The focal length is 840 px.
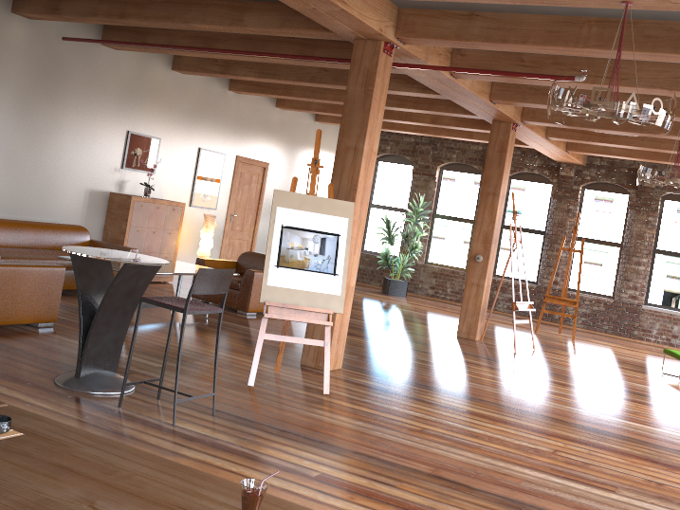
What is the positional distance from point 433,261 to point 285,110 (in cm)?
449

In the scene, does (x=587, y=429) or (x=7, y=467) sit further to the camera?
(x=587, y=429)

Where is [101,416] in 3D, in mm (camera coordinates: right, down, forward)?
(-1450, 979, 5223)

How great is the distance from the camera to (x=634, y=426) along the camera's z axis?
756 cm

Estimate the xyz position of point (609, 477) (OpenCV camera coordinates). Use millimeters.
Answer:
(1817, 1497, 5684)

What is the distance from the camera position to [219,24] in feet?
27.7

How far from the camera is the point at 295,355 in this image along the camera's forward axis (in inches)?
329

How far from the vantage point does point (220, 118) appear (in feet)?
44.8

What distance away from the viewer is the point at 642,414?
8.17 m

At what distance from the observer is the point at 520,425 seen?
684 cm

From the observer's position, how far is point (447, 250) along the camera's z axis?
17.2 meters

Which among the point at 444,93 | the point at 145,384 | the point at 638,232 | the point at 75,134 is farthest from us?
the point at 638,232

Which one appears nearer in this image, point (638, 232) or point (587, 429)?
point (587, 429)

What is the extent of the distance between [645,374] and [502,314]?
17.9 feet

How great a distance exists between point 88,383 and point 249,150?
9.21m

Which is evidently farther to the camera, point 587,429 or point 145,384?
point 587,429

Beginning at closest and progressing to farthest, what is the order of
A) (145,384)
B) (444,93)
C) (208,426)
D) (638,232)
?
1. (208,426)
2. (145,384)
3. (444,93)
4. (638,232)

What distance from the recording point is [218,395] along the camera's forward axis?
6214 millimetres

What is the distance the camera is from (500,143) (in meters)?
11.6

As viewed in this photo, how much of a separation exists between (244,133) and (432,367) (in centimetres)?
682

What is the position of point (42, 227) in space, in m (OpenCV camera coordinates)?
(-3.64, -0.35, 10.41)

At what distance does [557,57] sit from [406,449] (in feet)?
15.2

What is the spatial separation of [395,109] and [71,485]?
10565 mm
